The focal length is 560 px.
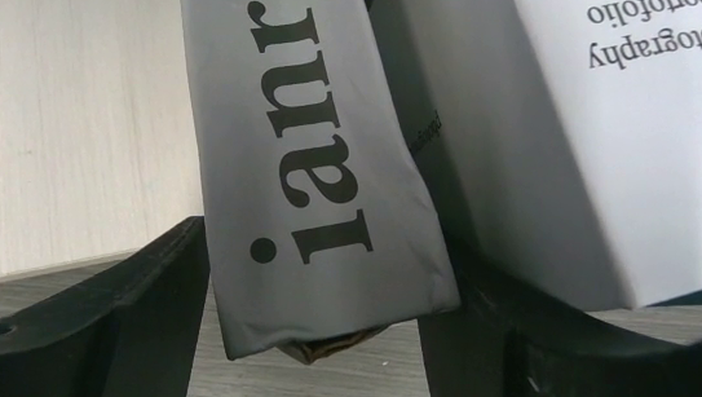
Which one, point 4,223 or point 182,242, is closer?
point 182,242

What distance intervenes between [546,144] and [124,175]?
205mm

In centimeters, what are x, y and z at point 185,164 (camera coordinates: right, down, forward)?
(-7.6, -1.5, 25.1)

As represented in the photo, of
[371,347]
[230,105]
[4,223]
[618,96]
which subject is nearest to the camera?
[618,96]

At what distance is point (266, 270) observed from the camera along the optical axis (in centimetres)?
9.9

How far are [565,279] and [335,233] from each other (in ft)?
0.129

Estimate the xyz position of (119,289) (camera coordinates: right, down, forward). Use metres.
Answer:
(-0.039, 0.015, 0.094)

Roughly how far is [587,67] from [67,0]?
0.853ft

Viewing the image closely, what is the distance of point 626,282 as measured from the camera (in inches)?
3.15

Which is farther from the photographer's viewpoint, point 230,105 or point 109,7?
point 109,7

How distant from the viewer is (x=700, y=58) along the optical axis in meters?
0.088

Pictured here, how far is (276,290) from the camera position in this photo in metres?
0.098

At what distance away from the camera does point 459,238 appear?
0.131 m

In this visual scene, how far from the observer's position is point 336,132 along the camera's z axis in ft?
0.353

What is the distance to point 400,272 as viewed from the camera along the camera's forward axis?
0.101 metres

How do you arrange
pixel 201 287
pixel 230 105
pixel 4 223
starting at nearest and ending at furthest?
pixel 230 105
pixel 201 287
pixel 4 223

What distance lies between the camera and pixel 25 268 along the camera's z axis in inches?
9.17

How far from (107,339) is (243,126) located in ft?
0.152

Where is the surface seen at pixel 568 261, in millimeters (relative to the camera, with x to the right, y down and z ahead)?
(34, 10, 92)

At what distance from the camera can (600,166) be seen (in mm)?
83

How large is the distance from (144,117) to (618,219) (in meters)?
0.222

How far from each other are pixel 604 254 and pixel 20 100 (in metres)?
0.258

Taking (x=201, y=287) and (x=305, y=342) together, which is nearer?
(x=305, y=342)
